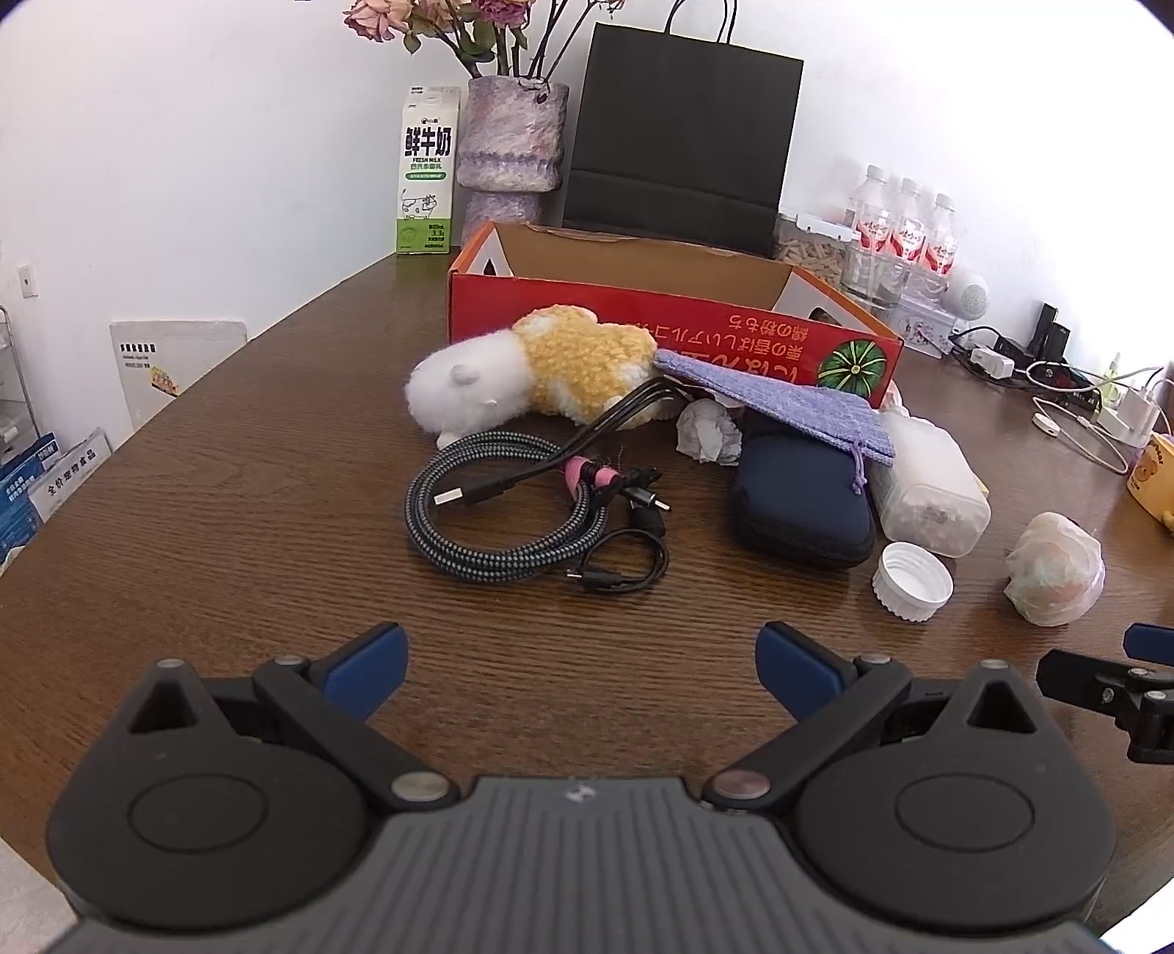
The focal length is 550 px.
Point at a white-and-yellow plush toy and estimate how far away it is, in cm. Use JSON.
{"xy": [560, 362], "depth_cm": 27.0}
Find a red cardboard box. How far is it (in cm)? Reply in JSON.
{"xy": [760, 316], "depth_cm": 33.1}
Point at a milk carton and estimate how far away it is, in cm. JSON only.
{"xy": [430, 111], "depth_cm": 53.8}
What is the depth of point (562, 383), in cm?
27.0
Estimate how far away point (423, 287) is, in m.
0.526
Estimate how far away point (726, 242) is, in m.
0.593
